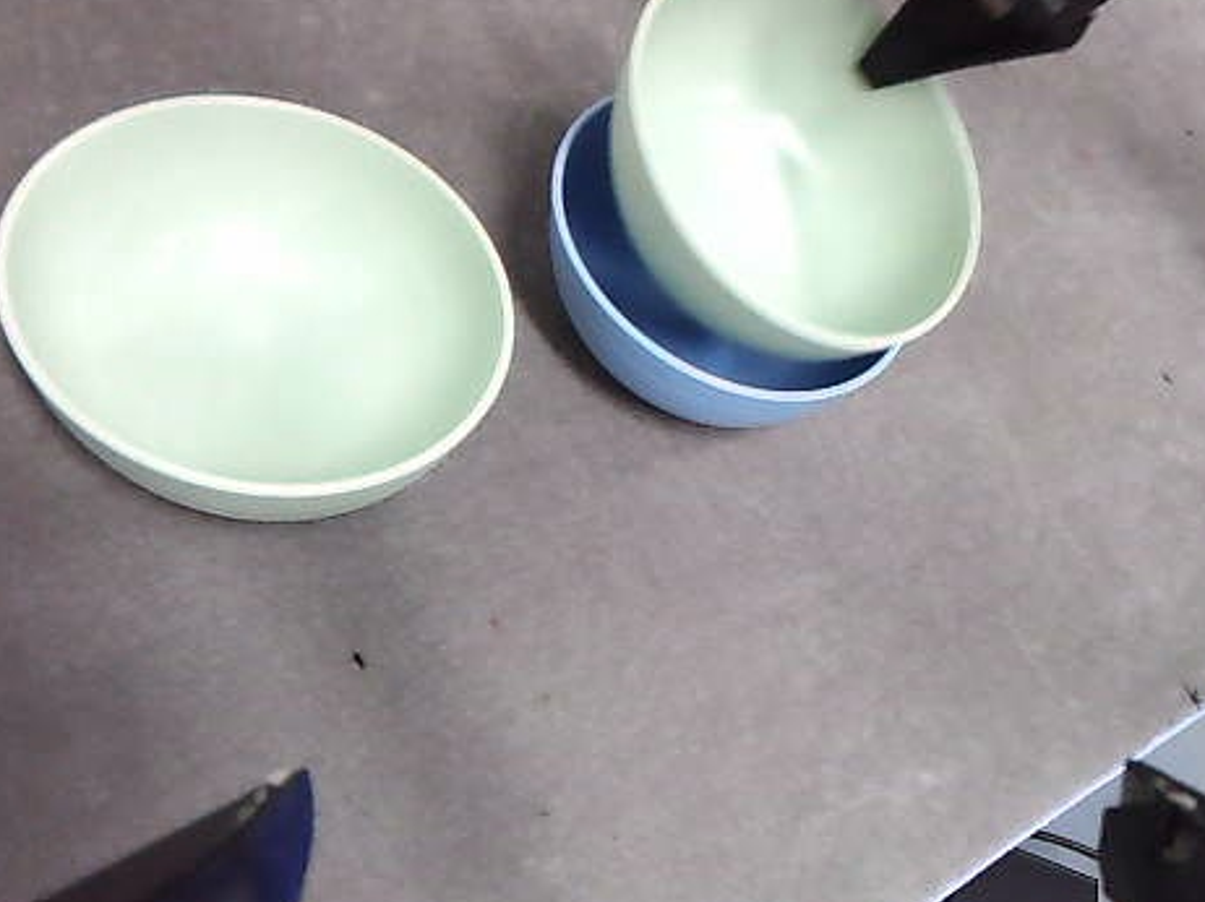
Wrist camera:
Input: Is the top green bowl seen at 796,202 too wide to grasp if the fingers open to 80 millimetres? Write 1 for yes and 0 for no.
Output: 1
Input: Looking at the frame, which way is the top green bowl seen at 796,202 from the blue bowl seen at 710,381, up or down?
Output: Up
